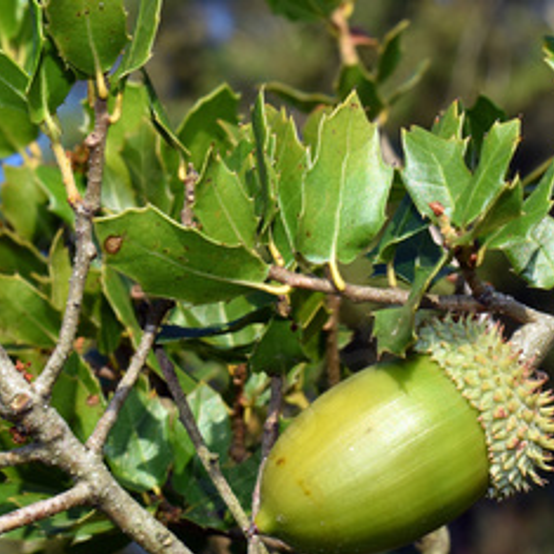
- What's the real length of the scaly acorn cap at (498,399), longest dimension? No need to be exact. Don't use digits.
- two centimetres
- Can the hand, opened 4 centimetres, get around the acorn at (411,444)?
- yes
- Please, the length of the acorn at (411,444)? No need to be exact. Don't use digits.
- three centimetres
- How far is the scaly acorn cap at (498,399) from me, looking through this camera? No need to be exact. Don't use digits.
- sixteen centimetres
